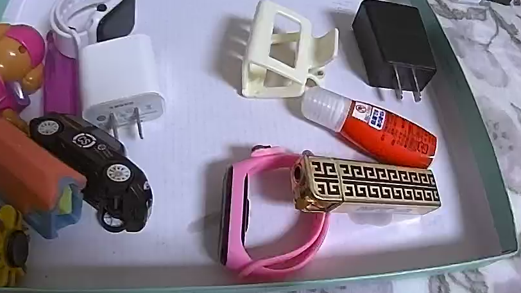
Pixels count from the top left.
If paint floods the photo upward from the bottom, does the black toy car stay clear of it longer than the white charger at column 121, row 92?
No
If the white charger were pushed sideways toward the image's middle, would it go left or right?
Right
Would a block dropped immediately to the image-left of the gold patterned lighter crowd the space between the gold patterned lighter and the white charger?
Yes
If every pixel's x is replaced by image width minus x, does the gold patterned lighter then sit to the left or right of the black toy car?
Left
